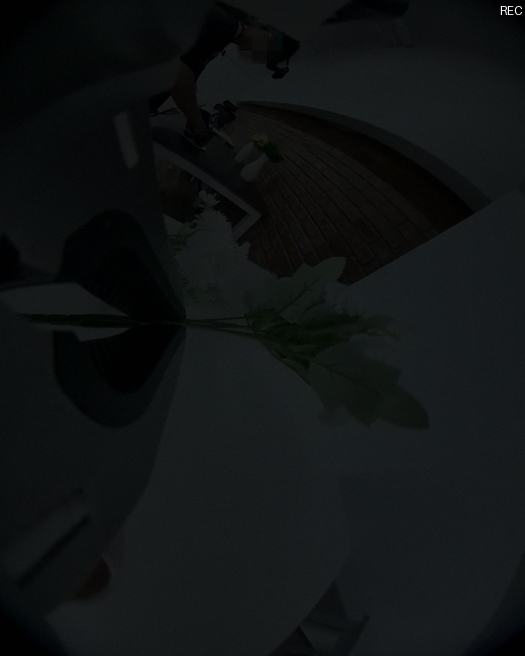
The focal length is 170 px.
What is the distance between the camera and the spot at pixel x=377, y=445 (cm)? Approx. 28 cm
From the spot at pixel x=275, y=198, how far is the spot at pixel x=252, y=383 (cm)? Approx. 102 cm
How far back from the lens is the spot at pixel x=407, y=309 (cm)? Approx. 28 cm
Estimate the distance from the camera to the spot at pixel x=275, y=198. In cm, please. Approx. 86 cm
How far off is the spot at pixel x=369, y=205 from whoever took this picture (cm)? Approx. 52 cm
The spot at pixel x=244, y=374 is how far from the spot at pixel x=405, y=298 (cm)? Approx. 34 cm
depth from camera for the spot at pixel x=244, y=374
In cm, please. Approx. 28 cm
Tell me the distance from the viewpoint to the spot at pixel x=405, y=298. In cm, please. Approx. 29 cm
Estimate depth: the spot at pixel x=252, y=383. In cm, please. Approx. 29 cm
